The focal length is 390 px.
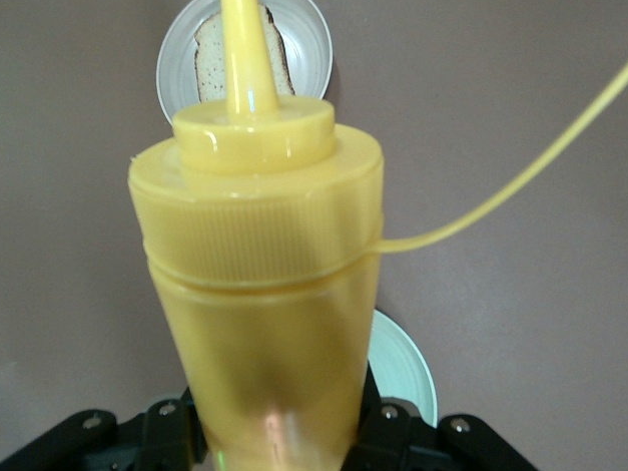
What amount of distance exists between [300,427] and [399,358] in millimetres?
288

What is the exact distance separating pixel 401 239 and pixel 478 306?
0.097 m

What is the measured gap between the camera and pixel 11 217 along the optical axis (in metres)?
0.478

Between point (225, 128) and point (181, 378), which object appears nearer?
point (225, 128)

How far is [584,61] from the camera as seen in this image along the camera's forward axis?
0.367 meters

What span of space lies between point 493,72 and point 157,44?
377 mm

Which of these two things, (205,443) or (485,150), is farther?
(485,150)

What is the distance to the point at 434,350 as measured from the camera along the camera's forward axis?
0.374 m

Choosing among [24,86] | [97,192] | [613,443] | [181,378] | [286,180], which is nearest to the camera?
[286,180]

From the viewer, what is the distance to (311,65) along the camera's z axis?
0.408 metres

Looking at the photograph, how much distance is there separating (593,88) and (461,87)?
0.395 feet

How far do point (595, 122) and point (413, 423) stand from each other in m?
0.378

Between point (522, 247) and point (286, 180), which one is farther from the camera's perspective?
point (522, 247)

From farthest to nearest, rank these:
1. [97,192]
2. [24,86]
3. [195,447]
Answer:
[24,86], [97,192], [195,447]

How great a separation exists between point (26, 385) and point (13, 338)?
5.9 cm

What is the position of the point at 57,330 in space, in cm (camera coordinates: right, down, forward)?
(-30.3, 11.2, 45.5)

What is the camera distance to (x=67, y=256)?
460mm

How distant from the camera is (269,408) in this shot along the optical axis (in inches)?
3.76

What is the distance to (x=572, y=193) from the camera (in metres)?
0.361

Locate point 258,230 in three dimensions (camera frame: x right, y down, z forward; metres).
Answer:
(-0.010, -0.001, 0.070)

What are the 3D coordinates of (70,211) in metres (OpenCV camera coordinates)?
(-0.292, -0.028, 0.463)

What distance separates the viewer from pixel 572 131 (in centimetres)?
36.4

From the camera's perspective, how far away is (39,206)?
47.2 cm
